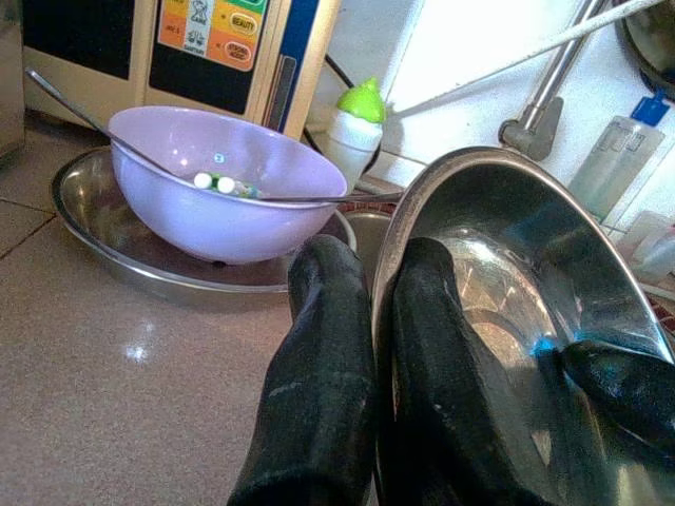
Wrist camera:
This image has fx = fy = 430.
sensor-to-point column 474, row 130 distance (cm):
52.1
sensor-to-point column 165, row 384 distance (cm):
18.5
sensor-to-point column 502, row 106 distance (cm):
50.9
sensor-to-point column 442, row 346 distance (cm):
6.5
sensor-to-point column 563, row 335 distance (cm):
19.2
